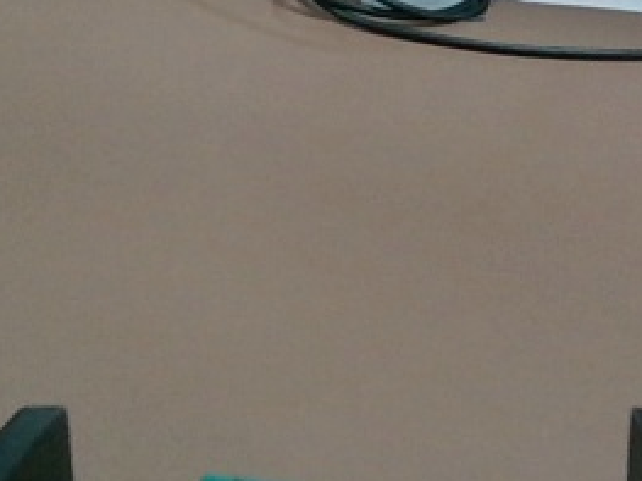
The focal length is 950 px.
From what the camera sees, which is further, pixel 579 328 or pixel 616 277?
pixel 616 277

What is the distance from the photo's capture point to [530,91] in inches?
18.97

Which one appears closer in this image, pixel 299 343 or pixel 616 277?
pixel 299 343

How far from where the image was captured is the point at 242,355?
0.333 meters

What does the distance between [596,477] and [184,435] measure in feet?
0.413

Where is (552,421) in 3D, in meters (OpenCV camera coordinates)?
(0.075, 0.058, 0.306)

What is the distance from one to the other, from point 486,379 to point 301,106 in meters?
0.199

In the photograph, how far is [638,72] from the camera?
50.0 cm

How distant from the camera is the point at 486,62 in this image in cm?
50.8

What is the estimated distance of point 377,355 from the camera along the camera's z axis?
331mm

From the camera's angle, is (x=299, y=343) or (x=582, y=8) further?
(x=582, y=8)

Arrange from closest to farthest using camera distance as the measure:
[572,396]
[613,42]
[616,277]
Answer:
[572,396], [616,277], [613,42]

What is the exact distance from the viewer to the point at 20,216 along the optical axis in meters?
0.398

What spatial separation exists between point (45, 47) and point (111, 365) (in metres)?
0.254

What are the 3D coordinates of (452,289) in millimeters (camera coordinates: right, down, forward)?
(50, 18, 358)

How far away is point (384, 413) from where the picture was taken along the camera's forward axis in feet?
1.018

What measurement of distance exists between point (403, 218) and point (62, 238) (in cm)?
13.5

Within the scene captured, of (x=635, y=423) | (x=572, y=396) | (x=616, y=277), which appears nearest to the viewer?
(x=635, y=423)

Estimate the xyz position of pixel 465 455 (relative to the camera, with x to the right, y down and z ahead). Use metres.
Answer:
(0.045, 0.065, 0.297)

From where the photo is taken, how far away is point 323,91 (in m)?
0.482

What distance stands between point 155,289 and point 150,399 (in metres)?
0.054

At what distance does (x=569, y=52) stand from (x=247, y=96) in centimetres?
18.2

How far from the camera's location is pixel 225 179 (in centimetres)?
41.8
